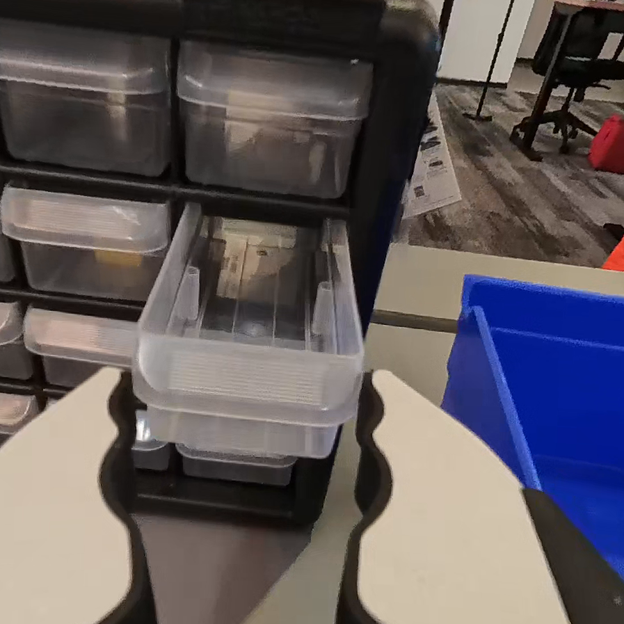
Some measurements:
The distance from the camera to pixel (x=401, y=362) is 42.3 centimetres.
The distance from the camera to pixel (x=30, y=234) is 18.6 centimetres.
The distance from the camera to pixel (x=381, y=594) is 6.8 centimetres.
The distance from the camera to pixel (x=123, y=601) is 6.3 centimetres.
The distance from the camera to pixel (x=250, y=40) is 16.3 centimetres.
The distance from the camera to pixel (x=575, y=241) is 287.0 centimetres.
